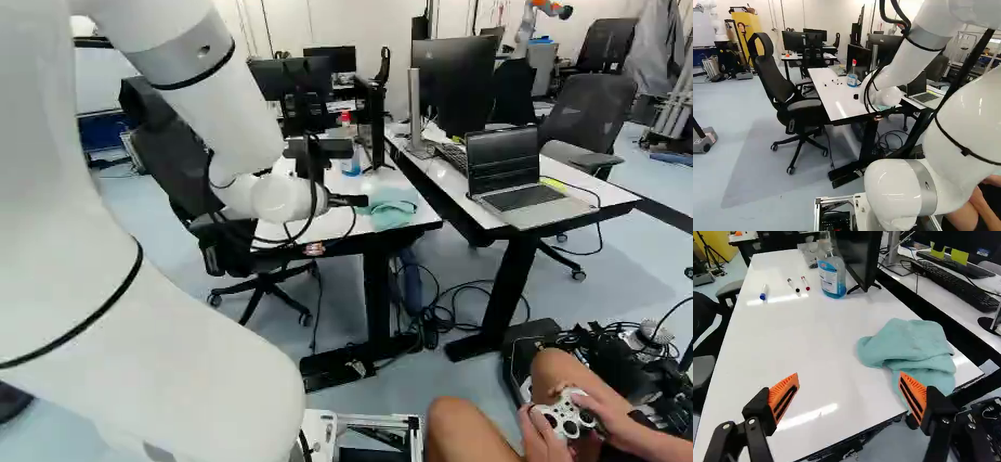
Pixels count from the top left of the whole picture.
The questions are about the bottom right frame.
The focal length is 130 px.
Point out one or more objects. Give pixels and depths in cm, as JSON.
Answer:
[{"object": "monitor", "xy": [858, 249], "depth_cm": 41.7}, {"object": "green towel", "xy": [910, 351], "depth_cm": 25.4}, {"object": "spray bottle", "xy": [832, 267], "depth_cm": 42.0}]

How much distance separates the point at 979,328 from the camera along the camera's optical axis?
380mm

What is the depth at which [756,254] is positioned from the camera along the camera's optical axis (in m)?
0.884

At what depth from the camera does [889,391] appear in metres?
0.259

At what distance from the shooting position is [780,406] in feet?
0.436

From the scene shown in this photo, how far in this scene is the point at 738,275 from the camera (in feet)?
8.491

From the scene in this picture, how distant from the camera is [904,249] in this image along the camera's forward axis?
2.975ft

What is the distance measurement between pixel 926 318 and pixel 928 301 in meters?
0.062

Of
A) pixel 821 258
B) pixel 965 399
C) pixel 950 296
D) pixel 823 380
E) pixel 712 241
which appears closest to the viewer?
pixel 823 380

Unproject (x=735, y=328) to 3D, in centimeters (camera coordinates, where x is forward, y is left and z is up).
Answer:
(38.8, 34.9, 5.6)

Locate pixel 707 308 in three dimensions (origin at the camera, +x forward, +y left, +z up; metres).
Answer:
(0.620, 0.705, 0.192)

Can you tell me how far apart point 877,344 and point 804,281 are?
46.0 centimetres

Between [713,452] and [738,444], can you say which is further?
[738,444]

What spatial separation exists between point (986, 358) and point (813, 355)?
481mm

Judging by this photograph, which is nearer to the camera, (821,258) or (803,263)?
(821,258)

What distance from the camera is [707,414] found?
230mm

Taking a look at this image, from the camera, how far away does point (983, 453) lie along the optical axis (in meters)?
0.076

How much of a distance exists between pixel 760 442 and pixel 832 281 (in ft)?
1.548
